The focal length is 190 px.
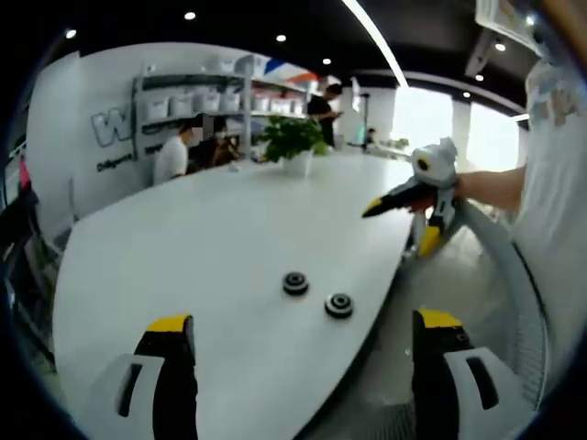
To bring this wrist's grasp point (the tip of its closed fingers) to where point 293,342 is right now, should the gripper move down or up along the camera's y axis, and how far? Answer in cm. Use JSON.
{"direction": "down", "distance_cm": 9.8}

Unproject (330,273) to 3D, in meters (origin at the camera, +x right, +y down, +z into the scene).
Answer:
(0.058, 0.089, 0.352)

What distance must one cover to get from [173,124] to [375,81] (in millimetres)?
4864

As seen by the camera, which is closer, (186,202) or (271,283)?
(271,283)

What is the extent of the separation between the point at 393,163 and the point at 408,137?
11.613 feet

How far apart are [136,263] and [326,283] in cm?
43.5

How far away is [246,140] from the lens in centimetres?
206.1

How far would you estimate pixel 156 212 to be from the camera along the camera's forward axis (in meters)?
0.590

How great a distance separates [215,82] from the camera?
1898 millimetres

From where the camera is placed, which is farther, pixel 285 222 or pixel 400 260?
pixel 285 222

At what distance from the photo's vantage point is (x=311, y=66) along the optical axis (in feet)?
10.582

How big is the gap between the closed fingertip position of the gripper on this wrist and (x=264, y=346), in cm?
15.4

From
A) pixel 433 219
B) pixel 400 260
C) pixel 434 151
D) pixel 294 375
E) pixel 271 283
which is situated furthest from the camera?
pixel 400 260

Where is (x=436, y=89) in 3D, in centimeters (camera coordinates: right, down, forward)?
(340.5, -339.3, 304.2)

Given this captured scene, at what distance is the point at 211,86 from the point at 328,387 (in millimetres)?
3125

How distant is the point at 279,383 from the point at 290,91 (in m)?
3.695

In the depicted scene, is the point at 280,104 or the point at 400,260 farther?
the point at 280,104

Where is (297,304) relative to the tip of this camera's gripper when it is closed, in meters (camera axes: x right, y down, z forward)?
(-0.006, 0.065, 0.173)

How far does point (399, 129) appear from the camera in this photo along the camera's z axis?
4.046 meters

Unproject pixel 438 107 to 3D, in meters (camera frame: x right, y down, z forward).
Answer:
(3.451, -2.917, 3.233)

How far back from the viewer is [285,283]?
0.995 feet

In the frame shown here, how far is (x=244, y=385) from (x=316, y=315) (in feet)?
0.484

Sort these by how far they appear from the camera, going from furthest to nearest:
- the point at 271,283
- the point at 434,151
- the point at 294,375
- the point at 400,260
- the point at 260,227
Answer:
1. the point at 260,227
2. the point at 400,260
3. the point at 271,283
4. the point at 434,151
5. the point at 294,375

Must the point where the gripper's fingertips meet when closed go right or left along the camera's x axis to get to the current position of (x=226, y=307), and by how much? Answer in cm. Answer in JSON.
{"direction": "left", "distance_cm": 11.9}

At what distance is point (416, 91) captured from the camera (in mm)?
3378

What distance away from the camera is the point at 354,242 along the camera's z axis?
445mm

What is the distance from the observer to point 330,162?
1329mm
